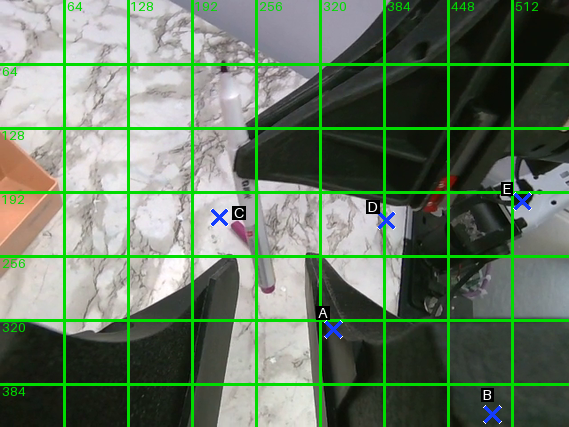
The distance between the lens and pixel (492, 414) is 2.9 cm.
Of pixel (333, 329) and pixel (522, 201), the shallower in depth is pixel (333, 329).
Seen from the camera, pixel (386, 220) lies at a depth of 54.7 cm.
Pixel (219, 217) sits 43.2 cm from the camera.
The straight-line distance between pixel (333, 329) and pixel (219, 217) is 36.8 cm.
